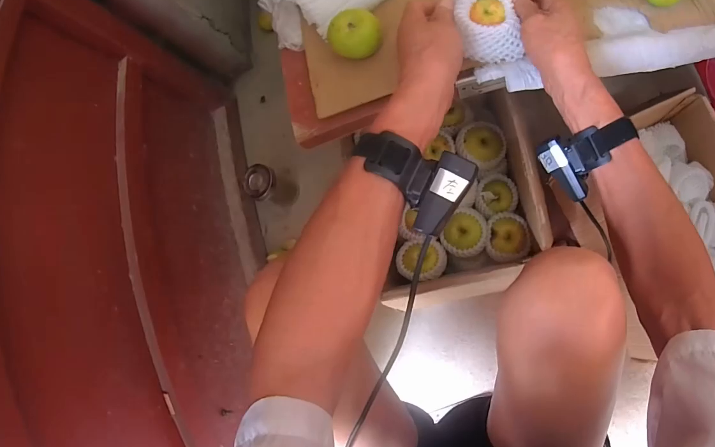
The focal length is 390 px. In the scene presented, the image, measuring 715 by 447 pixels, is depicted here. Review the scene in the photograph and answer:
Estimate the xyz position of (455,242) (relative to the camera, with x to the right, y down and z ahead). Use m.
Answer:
(0.161, 0.031, 0.630)

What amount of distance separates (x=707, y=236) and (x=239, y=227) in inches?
36.85

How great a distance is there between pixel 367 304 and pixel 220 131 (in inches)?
29.56

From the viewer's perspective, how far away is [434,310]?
766mm

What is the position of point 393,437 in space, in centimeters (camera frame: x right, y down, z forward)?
(3.1, 23.9, 39.3)

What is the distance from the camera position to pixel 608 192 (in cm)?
28.7

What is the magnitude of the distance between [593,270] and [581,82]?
0.164 meters

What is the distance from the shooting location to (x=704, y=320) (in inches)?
8.56

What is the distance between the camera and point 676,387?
18.8 cm

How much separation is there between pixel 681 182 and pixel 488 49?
17.36 inches

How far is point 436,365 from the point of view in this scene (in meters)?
0.797

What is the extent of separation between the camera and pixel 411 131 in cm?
30.1

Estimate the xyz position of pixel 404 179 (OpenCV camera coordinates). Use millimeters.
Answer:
(36, -34, 302)

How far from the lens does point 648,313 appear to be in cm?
26.4

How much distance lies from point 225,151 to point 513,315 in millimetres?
793

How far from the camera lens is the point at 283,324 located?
261 mm

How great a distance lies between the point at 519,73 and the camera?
1.222 feet

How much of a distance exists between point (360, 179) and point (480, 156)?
1.336ft
